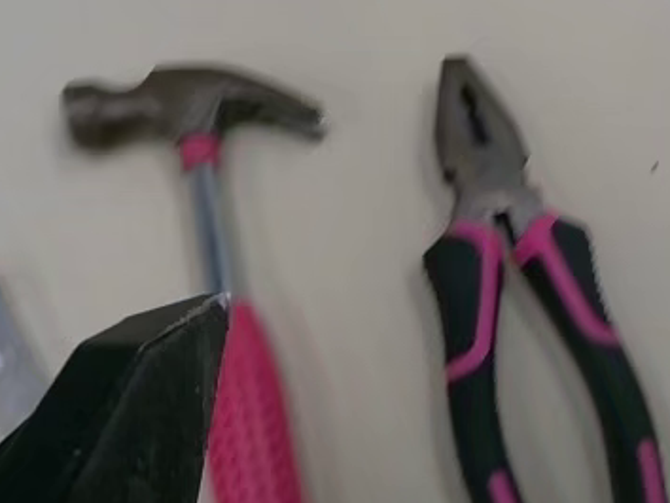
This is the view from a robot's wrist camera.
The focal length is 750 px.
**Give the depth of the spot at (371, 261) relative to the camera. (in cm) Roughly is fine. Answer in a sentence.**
I'd estimate 21 centimeters.

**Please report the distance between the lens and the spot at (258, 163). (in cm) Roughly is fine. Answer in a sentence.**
That's 23 centimeters.

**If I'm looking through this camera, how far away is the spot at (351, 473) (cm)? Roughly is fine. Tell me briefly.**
19 centimeters.

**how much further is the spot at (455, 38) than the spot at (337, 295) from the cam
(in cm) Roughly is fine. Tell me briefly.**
Around 3 centimeters, I think.

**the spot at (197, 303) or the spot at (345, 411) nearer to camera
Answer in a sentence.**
It's the spot at (197, 303).

